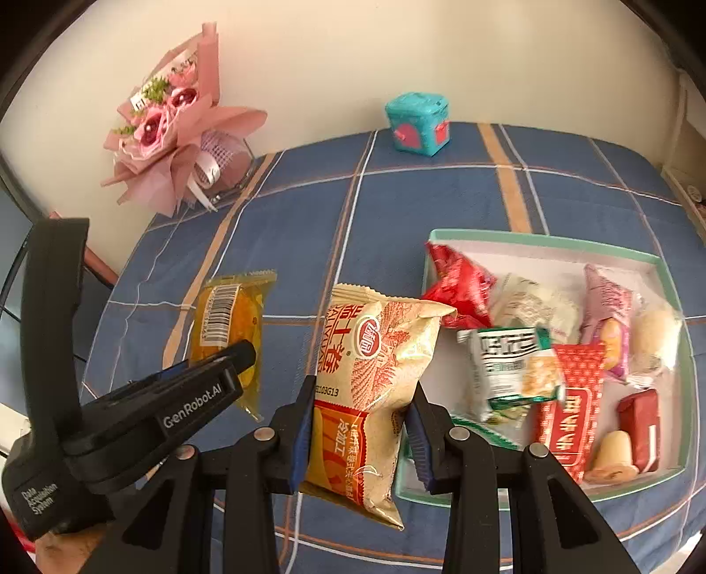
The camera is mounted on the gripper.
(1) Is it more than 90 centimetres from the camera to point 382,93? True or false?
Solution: False
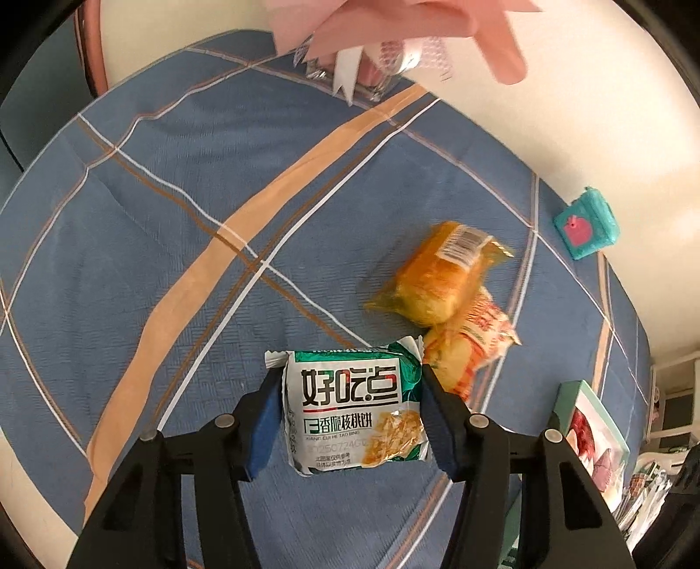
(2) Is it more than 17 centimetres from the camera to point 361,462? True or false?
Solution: False
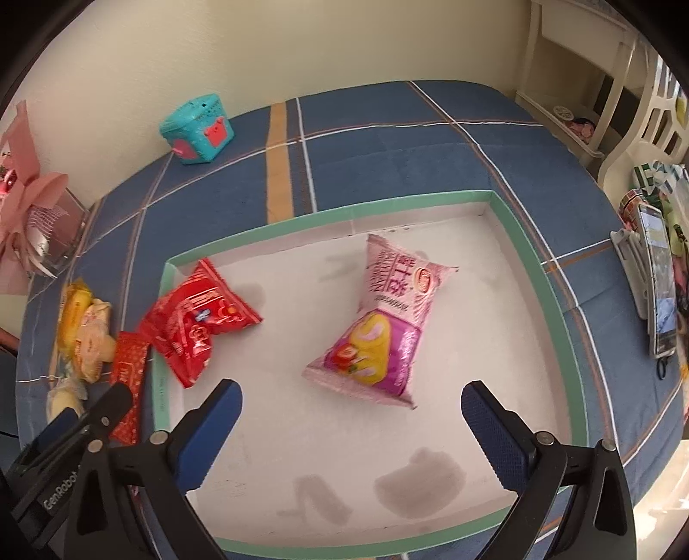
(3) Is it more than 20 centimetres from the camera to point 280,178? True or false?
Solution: True
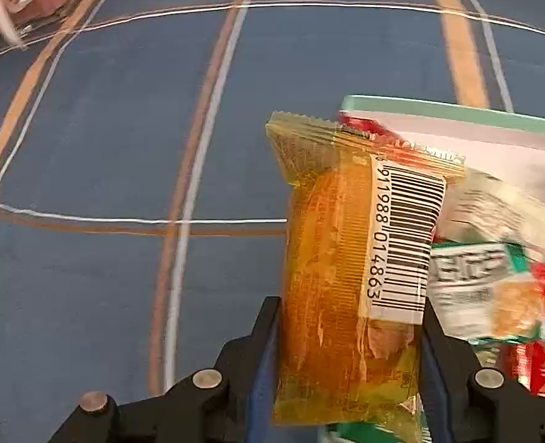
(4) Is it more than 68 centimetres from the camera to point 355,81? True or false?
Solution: False
